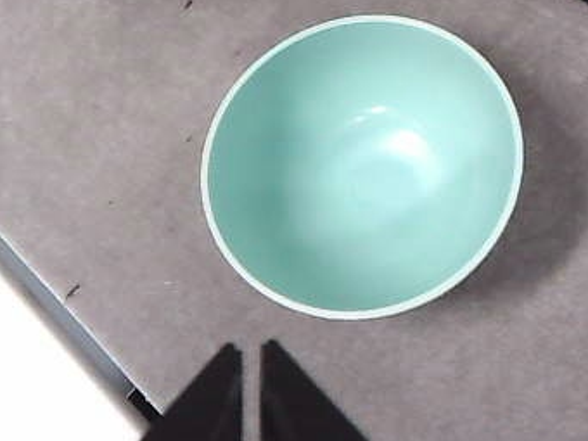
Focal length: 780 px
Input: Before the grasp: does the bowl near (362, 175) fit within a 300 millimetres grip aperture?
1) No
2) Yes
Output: 2) Yes
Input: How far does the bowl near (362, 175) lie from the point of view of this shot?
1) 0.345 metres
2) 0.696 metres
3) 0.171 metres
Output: 1) 0.345 metres
